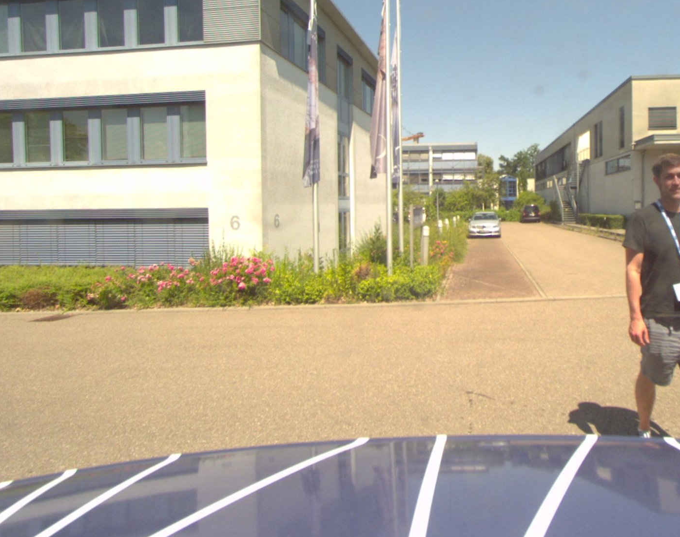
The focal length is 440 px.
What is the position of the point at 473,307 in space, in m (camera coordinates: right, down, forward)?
(2.42, 0.70, 7.72)

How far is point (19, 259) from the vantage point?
51.6ft

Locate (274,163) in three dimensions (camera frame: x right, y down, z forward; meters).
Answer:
(-1.69, -3.04, 13.17)

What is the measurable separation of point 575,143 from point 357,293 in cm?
3760

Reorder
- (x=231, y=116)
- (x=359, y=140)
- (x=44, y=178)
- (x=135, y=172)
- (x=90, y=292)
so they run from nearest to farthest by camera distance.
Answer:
(x=90, y=292), (x=231, y=116), (x=135, y=172), (x=44, y=178), (x=359, y=140)

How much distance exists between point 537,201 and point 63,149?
47355 mm

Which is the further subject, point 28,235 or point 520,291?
point 28,235

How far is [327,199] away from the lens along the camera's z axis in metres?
16.8

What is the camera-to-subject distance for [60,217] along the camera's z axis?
1484cm

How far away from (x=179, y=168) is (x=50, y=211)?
4226mm

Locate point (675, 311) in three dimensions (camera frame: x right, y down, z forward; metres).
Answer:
(1.82, 0.25, 2.11)

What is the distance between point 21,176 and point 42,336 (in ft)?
28.6

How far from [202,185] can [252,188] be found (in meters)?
1.45

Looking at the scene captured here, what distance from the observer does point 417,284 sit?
8.38 m

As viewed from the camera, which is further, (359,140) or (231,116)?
(359,140)

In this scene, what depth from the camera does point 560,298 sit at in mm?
7603

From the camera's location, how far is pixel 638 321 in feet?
7.33

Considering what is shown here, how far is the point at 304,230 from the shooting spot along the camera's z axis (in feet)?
49.6

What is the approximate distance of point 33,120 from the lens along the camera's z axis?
49.0ft

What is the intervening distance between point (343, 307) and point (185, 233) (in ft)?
22.5

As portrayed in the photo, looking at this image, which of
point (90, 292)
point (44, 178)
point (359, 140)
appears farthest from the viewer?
point (359, 140)

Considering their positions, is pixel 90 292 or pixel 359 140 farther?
pixel 359 140

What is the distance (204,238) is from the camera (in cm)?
1343
